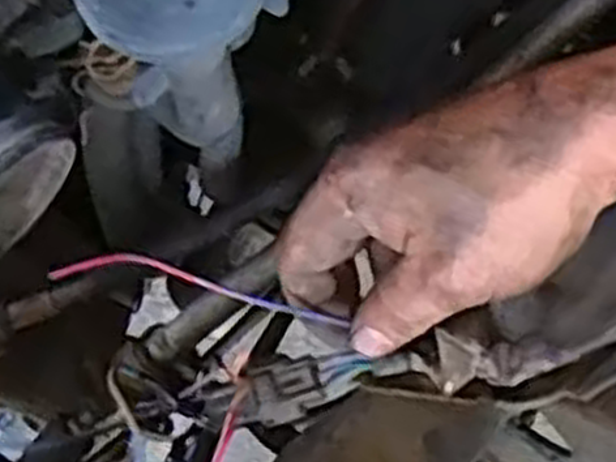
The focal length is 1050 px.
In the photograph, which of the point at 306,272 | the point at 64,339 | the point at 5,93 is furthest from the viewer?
the point at 64,339

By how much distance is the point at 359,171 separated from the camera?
0.372m

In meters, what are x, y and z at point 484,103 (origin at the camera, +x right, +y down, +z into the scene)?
(0.061, -0.044, 0.364)

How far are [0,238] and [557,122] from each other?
19.8cm

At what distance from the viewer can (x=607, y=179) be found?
350 mm

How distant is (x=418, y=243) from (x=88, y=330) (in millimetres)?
237

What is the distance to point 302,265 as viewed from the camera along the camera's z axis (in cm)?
39.4

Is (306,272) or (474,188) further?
(306,272)

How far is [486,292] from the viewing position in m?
0.364

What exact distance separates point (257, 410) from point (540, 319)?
0.377 ft

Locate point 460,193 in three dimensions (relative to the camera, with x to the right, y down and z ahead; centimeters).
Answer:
(5.1, -1.3, 35.7)

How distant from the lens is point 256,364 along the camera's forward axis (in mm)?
427

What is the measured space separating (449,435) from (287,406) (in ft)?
0.287

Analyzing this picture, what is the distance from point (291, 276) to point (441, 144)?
7.9cm

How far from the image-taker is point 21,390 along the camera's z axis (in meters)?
0.538

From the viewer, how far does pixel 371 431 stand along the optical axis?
46.6 centimetres

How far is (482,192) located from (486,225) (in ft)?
0.037

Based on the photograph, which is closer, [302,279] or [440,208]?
[440,208]

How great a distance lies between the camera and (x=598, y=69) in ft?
1.140

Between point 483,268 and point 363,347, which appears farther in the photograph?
point 363,347

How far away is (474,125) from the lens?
1.184ft

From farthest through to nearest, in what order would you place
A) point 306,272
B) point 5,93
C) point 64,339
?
1. point 64,339
2. point 306,272
3. point 5,93

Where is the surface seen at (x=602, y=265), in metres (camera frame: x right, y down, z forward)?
(0.106, 0.012, 0.387)
